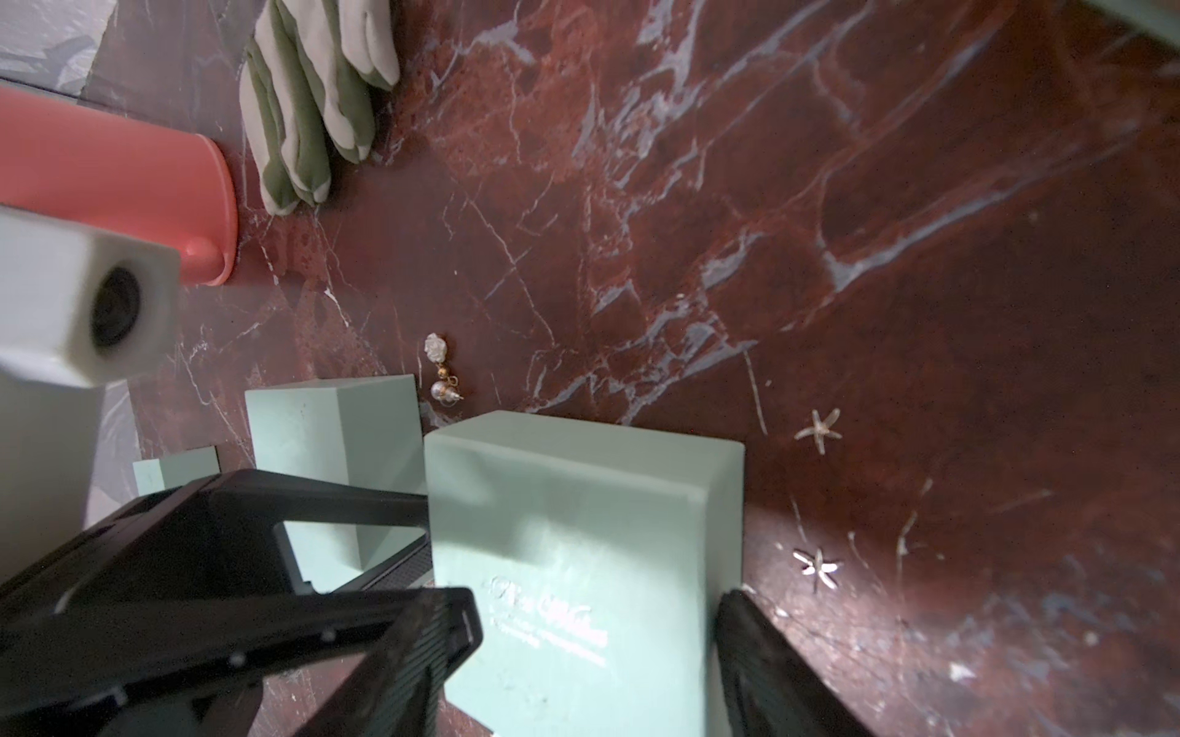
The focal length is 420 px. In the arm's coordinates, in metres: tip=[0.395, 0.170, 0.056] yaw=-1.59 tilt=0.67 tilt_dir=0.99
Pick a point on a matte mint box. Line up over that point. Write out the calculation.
Matte mint box: pixel (574, 510)
Going straight down, the gripper lands at: (599, 586)
Error right in the image ≈ -0.008 m
Error up in the image ≈ 0.017 m
Image right, in the arm's axes = (cos(yaw), sin(yaw)) = (cos(-1.59), sin(-1.59)) = (-0.019, -1.000)
Image up, in the arm's axes = (-sin(yaw), cos(yaw)) = (1.000, -0.019)
Move = error right × image right + error up × image up = -0.008 × (-0.019, -1.000) + 0.017 × (1.000, -0.019) = (0.017, 0.008) m
New position = tip + move = (0.395, 0.170) + (0.017, 0.008) = (0.412, 0.178) m
Distance to move = √(0.017² + 0.008²) = 0.019 m
Lined up to begin with (within 0.02 m)? 0.019 < 0.02, so yes
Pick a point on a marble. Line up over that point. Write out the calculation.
Marble: pixel (893, 192)
Going straight down, the gripper lands at: (599, 586)
Error right in the image ≈ 0.052 m
Error up in the image ≈ 0.087 m
Image right, in the arm's axes = (cos(yaw), sin(yaw)) = (cos(-1.59), sin(-1.59)) = (-0.019, -1.000)
Image up, in the arm's axes = (-sin(yaw), cos(yaw)) = (1.000, -0.019)
Move = error right × image right + error up × image up = 0.052 × (-0.019, -1.000) + 0.087 × (1.000, -0.019) = (0.086, -0.054) m
New position = tip + move = (0.395, 0.170) + (0.086, -0.054) = (0.481, 0.116) m
Distance to move = √(0.086² + (-0.054)²) = 0.102 m
Lined up to begin with (within 0.02 m)? 0.102 ≥ 0.02, so no
